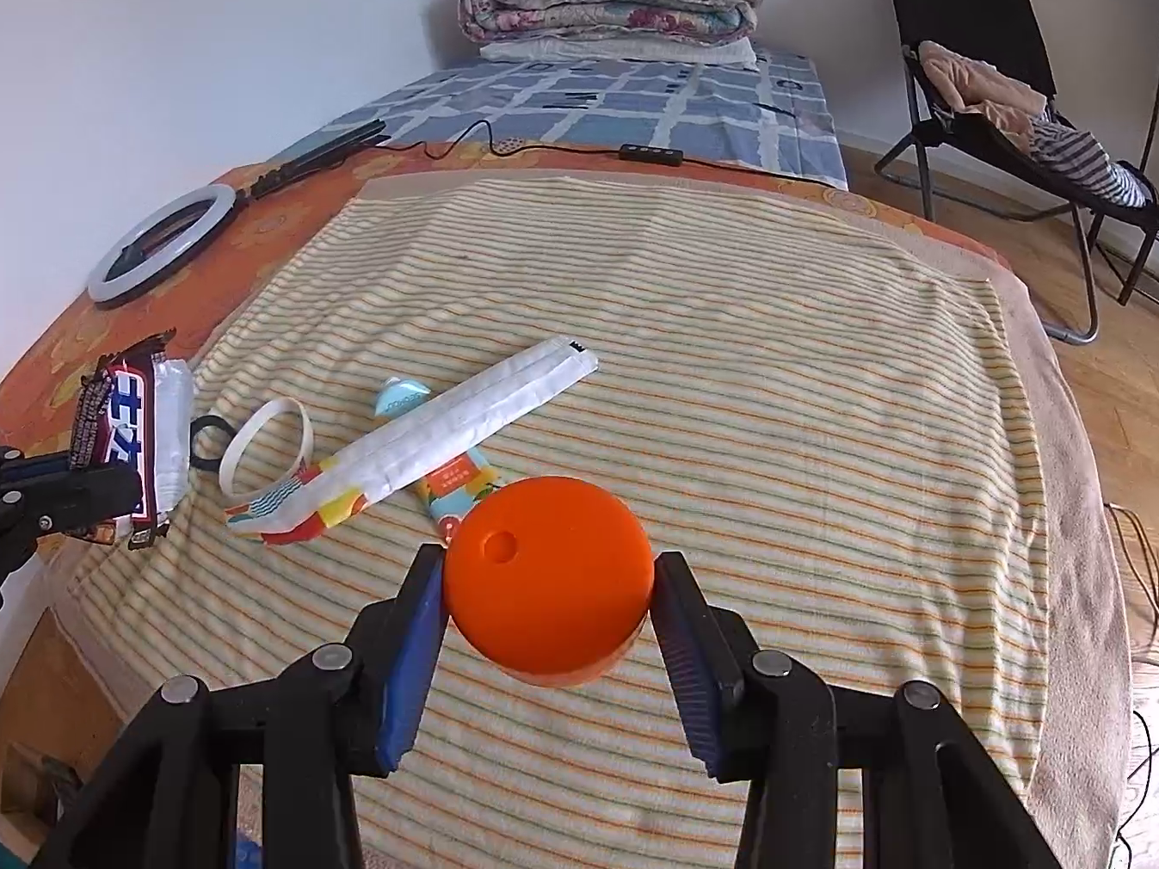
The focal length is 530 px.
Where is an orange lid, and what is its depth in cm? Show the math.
Location: (548, 566)
Edge pixels: (461, 523), (639, 630)
Span in the image = √((639 − 461)² + (630 − 523)²) = 208 px
Actual span ≈ 4.3 cm
Depth = focal length × actual span / span in the image = 530 × 4.3 / 208 = 11.0 cm
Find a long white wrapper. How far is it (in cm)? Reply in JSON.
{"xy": [471, 410], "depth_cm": 25.2}
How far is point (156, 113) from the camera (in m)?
0.578
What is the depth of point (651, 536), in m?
0.221
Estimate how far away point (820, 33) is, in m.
1.124
